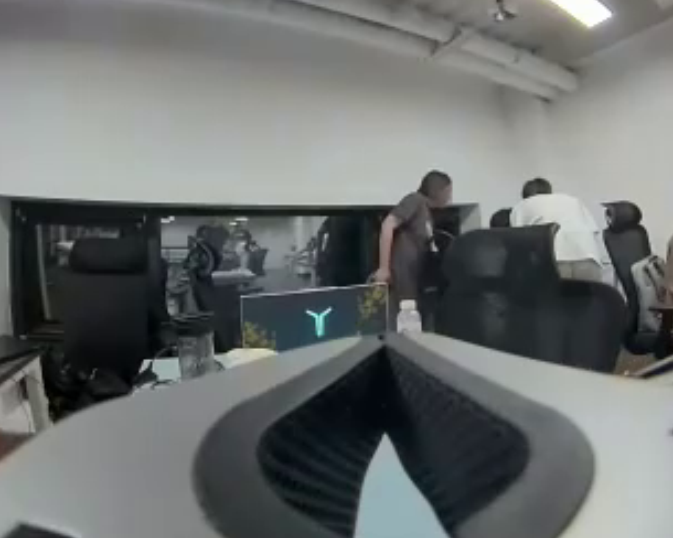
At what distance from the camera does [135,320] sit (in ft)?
5.000

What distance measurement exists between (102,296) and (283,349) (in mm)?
1163

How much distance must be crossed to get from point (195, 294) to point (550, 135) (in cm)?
317.8

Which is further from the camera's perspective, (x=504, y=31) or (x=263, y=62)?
(x=504, y=31)

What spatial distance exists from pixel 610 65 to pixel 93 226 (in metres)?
4.105

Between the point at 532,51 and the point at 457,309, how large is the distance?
3.029 metres

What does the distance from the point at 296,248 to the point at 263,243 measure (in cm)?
23.5

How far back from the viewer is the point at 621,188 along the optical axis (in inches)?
85.19

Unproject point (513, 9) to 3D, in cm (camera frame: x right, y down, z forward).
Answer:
(104.8, -145.9, 138.6)

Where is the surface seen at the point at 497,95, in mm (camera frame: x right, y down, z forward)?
(1646, -1681, 2806)

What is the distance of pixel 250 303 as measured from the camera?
2.462ft

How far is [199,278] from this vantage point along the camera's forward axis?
4.647 ft

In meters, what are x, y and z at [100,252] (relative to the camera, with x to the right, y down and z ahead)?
(-1.125, -0.024, 1.442)

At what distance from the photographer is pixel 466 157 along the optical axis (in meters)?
2.665

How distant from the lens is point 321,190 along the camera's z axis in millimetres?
2195

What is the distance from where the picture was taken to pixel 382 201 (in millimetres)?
2396

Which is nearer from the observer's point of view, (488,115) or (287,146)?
(287,146)

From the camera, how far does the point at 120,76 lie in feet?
5.083

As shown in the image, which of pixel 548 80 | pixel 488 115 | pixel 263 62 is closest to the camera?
pixel 263 62

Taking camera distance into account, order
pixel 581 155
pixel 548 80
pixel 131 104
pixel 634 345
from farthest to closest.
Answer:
pixel 581 155 > pixel 548 80 > pixel 131 104 > pixel 634 345

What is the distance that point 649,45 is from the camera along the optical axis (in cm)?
161.0

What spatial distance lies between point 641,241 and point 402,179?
1643mm
